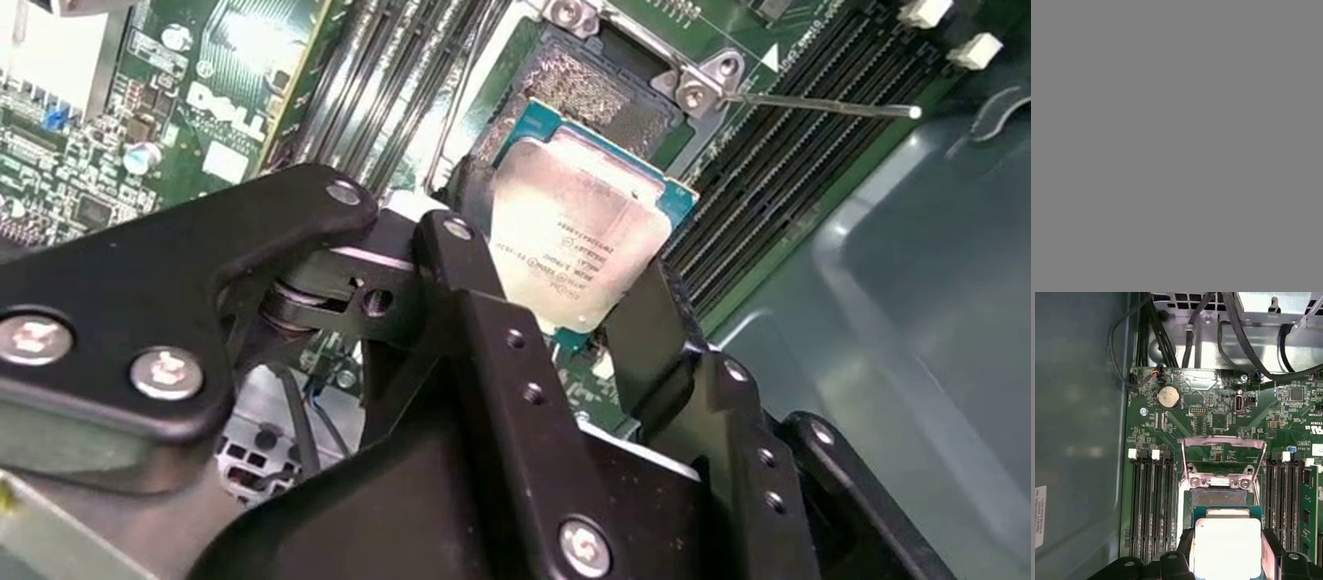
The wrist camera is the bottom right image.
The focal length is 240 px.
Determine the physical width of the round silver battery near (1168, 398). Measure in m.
~0.02 meters.
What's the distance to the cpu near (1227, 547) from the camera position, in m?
~0.15 meters.
